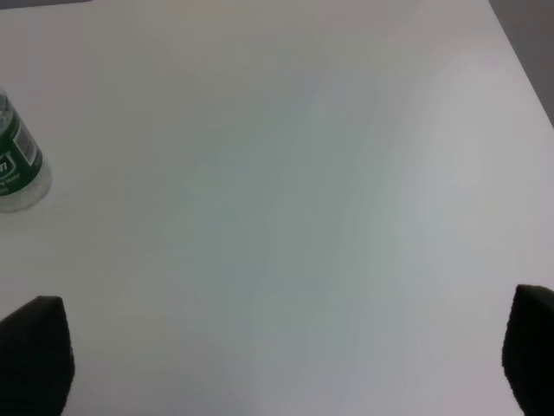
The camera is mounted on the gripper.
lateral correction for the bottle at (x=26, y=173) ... Left
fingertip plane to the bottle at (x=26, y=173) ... 28.3 centimetres
